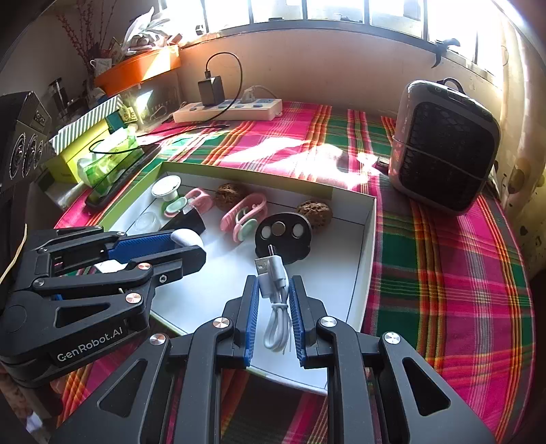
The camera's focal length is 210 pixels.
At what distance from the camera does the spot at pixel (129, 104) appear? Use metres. 0.401
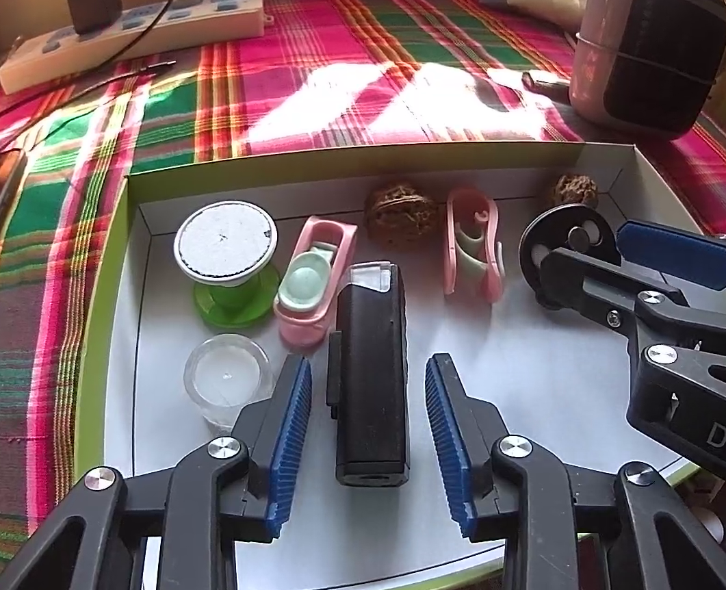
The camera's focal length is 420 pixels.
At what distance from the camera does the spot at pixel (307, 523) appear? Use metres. 0.112
